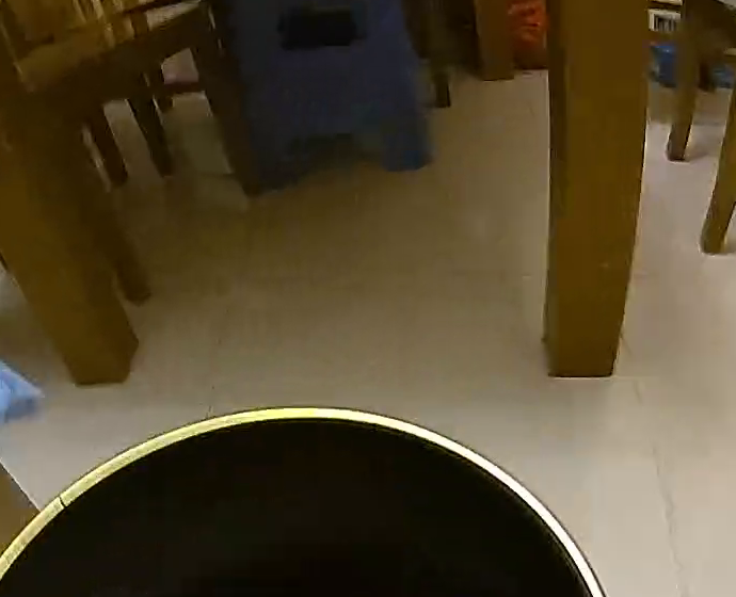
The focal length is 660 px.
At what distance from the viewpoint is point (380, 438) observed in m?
0.262

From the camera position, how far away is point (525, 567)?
227 mm

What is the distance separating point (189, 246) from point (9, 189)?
542 millimetres

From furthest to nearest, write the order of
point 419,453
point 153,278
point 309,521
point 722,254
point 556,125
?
point 153,278 > point 722,254 > point 556,125 > point 309,521 > point 419,453

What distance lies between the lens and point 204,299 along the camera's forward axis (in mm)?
1131

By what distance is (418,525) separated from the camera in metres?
0.270

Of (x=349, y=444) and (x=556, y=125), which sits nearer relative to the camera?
(x=349, y=444)

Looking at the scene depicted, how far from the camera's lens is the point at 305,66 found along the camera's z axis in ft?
4.124

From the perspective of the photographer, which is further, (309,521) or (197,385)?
(197,385)

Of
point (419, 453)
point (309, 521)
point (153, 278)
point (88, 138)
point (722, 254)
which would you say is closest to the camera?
point (419, 453)

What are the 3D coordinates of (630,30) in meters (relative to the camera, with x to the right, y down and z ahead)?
(0.265, -0.276, 0.580)

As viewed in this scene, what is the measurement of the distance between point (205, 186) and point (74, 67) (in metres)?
0.568

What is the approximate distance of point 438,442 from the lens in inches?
9.79

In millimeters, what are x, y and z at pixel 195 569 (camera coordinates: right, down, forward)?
(-81, 128, 286)

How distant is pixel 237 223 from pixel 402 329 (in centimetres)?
49.8

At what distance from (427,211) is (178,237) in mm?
503

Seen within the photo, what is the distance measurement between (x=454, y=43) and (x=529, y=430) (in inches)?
55.22

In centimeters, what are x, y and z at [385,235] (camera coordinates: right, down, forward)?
(3.4, -11.8, 121.5)

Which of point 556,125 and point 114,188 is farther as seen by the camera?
point 114,188

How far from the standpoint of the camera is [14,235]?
793 millimetres

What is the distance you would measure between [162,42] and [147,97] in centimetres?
38.7

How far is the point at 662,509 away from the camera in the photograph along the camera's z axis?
0.687m

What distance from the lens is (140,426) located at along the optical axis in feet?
2.942
